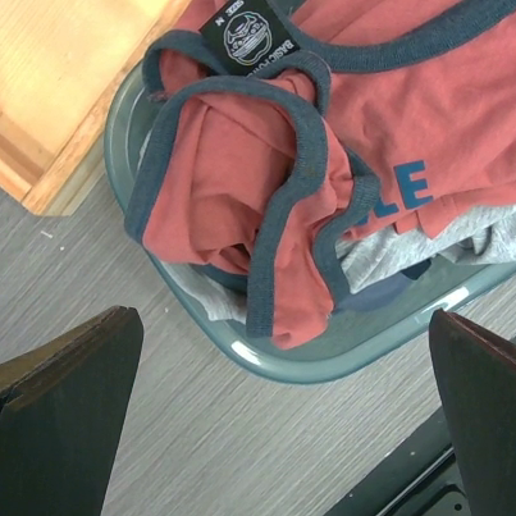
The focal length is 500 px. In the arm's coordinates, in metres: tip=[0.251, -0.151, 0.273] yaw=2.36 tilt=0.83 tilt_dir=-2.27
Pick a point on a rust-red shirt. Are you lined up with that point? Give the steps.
Rust-red shirt: at (461, 87)
Going straight down, the gripper lands at: (308, 275)
Gap right in the image ≈ 0.080 m
Gap up in the image ≈ 0.100 m
Image right, in the arm's axes = (cos(yaw), sin(yaw)) = (cos(2.36), sin(2.36)) = (-0.710, 0.704)
Image up, in the arm's axes = (-sin(yaw), cos(yaw)) = (-0.704, -0.710)
Move = gap right × image right + gap up × image up = 0.080 × (-0.710, 0.704) + 0.100 × (-0.704, -0.710) = (-0.127, -0.015) m
Goal = tip + move = (0.251, -0.151) + (-0.127, -0.015) = (0.124, -0.166) m
Length of the move = √((-0.127)² + (-0.015)²) = 0.128 m
Lined up (within 0.02 m)? 0.128 ≥ 0.02, so no
